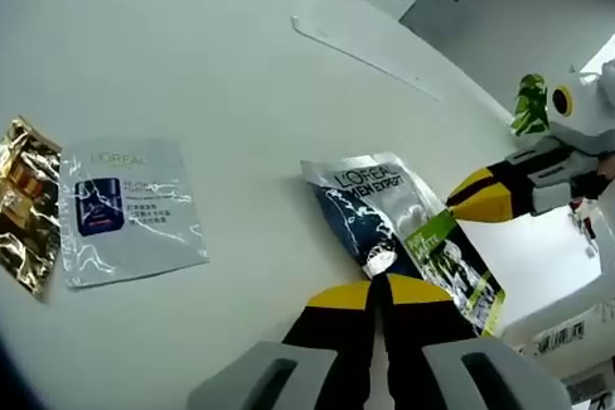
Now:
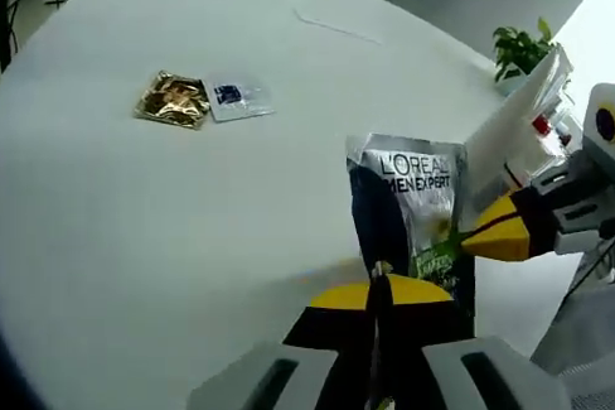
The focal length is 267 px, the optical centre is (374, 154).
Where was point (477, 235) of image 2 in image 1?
moved
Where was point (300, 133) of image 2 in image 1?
[256, 322]
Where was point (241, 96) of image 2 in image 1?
[131, 211]
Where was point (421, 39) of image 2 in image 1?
[445, 78]
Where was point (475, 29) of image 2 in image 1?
[486, 68]
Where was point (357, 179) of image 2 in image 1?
moved
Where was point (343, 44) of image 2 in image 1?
[356, 81]
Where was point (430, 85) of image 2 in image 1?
[465, 151]
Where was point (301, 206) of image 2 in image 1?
out of view
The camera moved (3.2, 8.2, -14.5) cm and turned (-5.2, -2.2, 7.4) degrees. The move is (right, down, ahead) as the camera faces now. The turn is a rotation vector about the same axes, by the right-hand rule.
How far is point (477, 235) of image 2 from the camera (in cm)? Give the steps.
Match in image 1: it moved, so can't triangulate
Estimated depth ≈ 16.8 cm
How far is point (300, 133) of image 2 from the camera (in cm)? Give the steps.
Match in image 1: (256, 322)
Lens distortion: too large to triangulate
Estimated depth ≈ 23.4 cm
